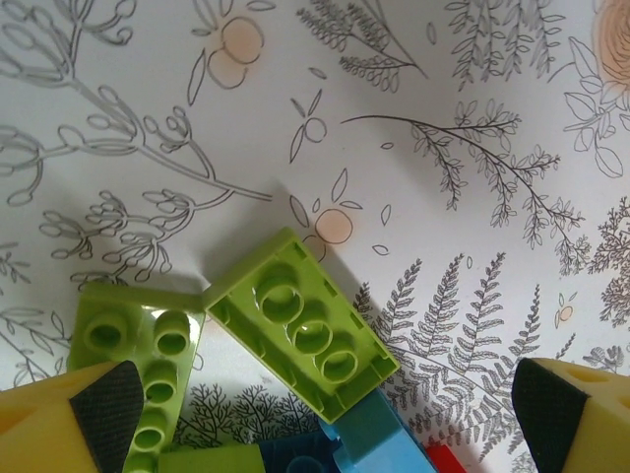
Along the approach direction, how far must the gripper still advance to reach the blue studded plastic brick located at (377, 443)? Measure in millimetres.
approx. 10mm
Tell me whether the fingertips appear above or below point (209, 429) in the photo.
above
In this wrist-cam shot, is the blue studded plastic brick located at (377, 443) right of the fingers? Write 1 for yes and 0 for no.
1
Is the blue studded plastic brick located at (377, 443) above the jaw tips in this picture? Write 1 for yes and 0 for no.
0
